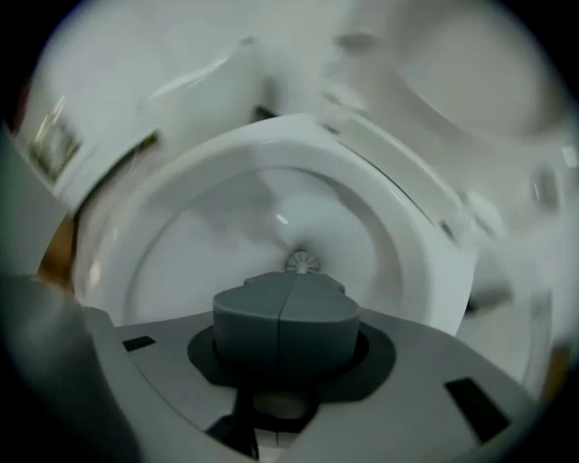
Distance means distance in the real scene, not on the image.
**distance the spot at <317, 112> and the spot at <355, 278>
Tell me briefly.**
11.1in or so.

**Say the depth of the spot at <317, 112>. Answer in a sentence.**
Its depth is about 6.7in.

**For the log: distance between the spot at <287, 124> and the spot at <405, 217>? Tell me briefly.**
About 7.4in.

